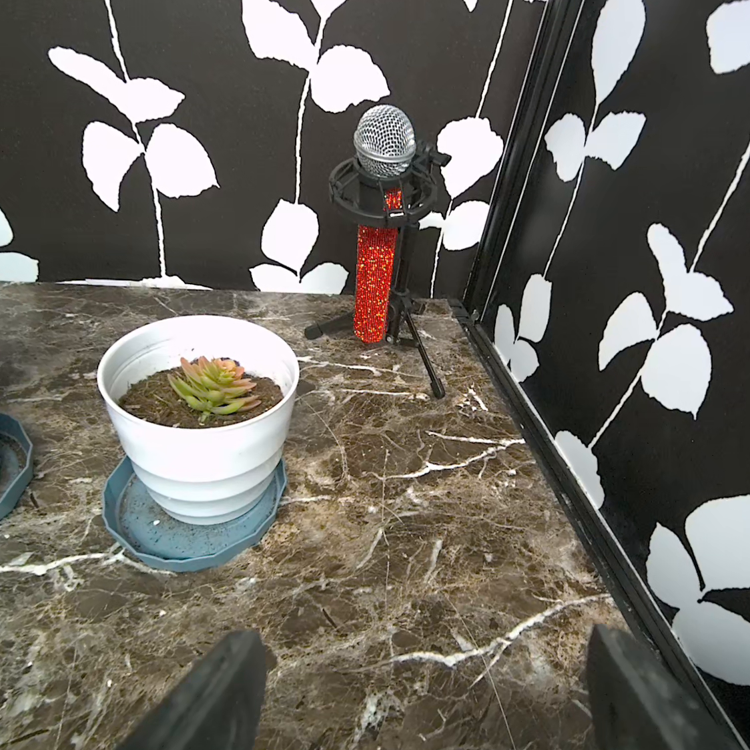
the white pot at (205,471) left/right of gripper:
Left.
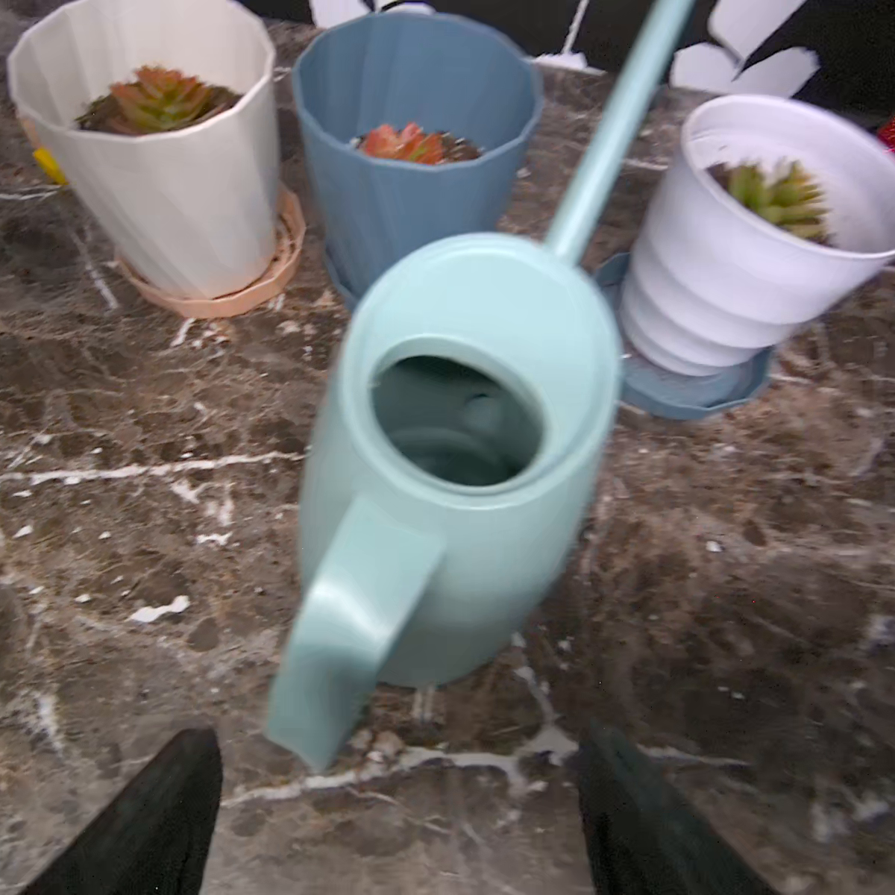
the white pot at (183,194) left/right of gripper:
Left.
